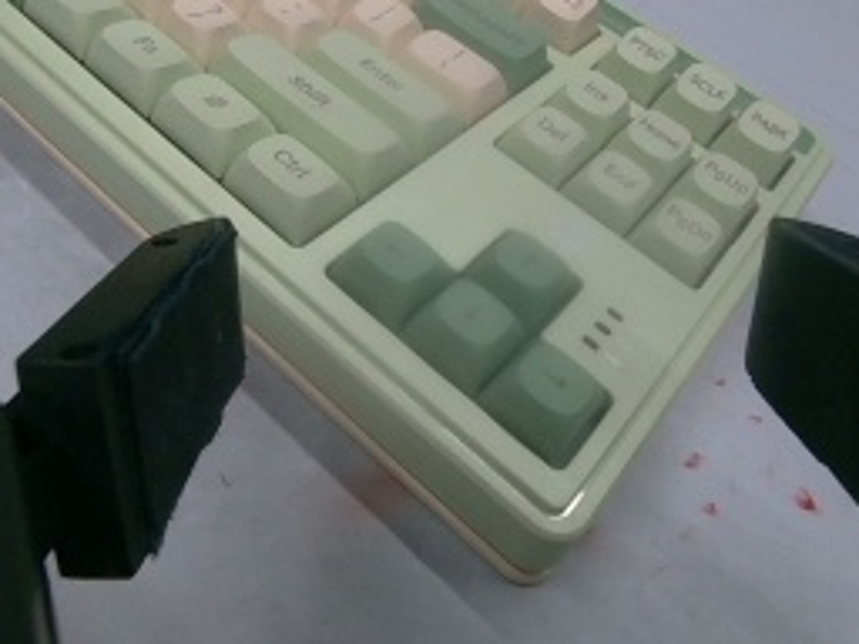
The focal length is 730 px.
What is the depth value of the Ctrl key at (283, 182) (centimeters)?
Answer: 14.5 cm
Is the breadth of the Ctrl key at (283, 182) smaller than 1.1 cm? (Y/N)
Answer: N
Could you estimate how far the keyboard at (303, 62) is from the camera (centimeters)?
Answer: 17.6 cm
